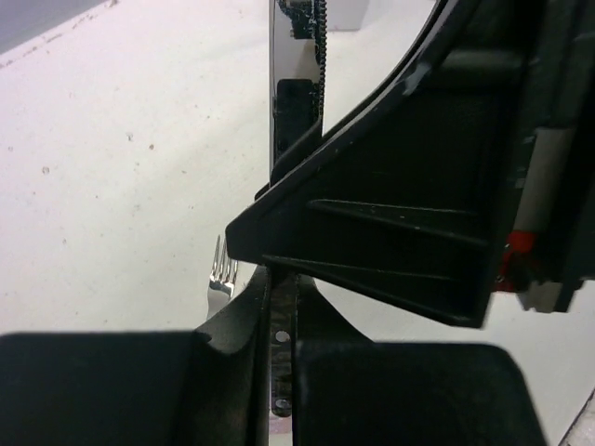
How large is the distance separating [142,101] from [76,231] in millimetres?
162

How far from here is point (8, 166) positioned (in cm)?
37.1

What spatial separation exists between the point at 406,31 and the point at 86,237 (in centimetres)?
46.4

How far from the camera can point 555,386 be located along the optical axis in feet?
1.148

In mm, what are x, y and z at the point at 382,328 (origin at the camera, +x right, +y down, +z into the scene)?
(77, 100, 353)

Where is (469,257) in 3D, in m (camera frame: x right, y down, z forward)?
(0.044, 0.008, 0.095)

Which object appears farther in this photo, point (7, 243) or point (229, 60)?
point (229, 60)

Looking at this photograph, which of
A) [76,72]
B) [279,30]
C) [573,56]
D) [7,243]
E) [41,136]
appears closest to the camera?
[573,56]

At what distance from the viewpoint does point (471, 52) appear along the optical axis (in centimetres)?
7.5

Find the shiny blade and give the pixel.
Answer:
(295,85)

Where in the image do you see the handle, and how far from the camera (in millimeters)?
[282, 343], 132 millimeters

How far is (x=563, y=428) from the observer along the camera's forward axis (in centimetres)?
33.7

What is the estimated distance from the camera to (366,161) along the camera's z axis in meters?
0.098

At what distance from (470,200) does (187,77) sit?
0.414m

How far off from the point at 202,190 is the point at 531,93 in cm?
34.5

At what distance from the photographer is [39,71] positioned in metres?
0.410

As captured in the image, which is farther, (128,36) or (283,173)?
(128,36)

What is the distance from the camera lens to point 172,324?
33.6 centimetres

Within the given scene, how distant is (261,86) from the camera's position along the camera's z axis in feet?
1.415
